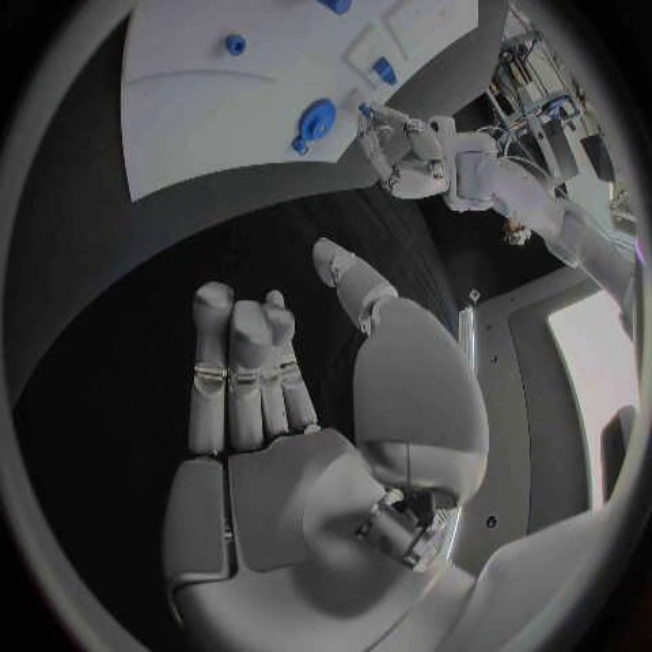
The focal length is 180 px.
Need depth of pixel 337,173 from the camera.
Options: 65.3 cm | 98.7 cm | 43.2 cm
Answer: 43.2 cm
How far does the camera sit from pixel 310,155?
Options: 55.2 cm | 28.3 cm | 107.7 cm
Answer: 28.3 cm
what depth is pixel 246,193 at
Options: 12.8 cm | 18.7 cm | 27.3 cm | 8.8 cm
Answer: 27.3 cm
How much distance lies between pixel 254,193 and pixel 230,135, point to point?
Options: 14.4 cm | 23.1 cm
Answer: 14.4 cm
